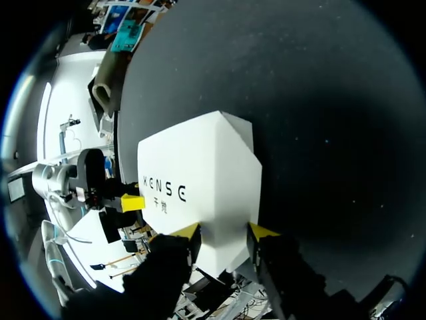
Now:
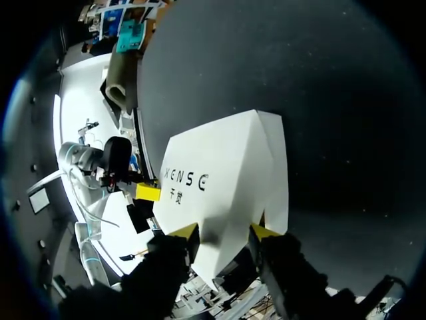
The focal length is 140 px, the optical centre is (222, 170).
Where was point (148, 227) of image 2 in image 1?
[119, 238]
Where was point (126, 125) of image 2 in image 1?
[106, 127]
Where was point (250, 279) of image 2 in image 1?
[224, 295]
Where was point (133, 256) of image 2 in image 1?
[103, 266]
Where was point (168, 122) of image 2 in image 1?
[141, 120]
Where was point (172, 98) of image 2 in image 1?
[148, 95]
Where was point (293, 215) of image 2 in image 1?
[263, 215]
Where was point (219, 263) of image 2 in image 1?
moved
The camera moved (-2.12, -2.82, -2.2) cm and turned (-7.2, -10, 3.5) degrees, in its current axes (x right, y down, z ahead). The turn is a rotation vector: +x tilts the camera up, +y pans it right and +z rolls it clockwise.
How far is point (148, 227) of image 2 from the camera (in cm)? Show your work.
In image 1: (119, 238)
Lens distortion: too large to triangulate
Depth ~ 263.3 cm
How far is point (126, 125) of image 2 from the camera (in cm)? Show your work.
In image 1: (106, 127)
Lens distortion: too large to triangulate
Depth ~ 120.1 cm
